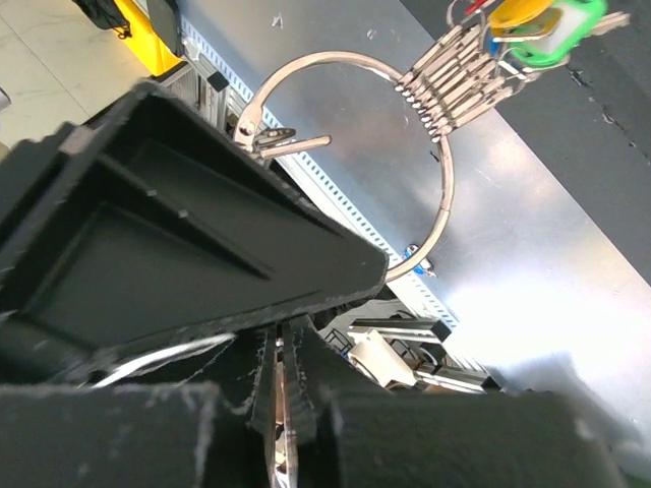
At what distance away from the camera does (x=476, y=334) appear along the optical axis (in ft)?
2.21

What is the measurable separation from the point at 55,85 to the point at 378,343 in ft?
7.21

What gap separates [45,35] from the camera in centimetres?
215.6

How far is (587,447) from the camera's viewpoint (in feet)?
0.10

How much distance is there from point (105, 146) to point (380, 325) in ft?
2.91

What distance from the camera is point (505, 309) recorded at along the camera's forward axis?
1.863 feet

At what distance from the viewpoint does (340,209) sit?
72.9cm

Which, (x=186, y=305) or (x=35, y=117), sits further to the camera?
(x=35, y=117)

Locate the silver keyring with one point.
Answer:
(446, 173)

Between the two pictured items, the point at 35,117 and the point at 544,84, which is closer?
the point at 544,84

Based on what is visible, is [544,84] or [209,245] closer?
[209,245]

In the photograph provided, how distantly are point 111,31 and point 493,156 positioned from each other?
2553 millimetres

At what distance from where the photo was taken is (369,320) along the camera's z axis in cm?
103.2

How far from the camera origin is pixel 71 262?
0.10 m

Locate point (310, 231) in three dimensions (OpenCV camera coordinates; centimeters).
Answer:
(-0.4, -0.3, 12.1)

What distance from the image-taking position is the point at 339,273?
119 millimetres

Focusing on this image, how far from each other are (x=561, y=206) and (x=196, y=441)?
41.1 cm

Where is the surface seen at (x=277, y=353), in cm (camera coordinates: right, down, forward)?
(-1.1, 2.4, 9.4)
